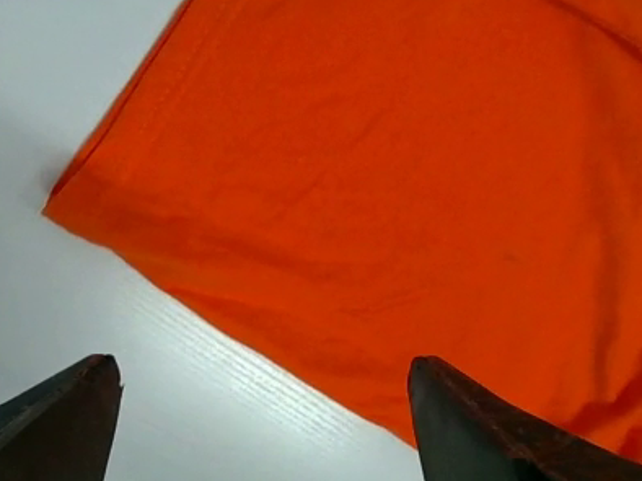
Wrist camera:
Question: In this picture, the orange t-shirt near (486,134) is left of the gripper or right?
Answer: Right.

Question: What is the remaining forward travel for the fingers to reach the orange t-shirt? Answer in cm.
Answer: Approx. 15.5 centimetres.

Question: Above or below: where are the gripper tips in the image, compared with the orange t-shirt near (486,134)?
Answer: Below.

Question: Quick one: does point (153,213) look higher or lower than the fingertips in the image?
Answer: Higher.

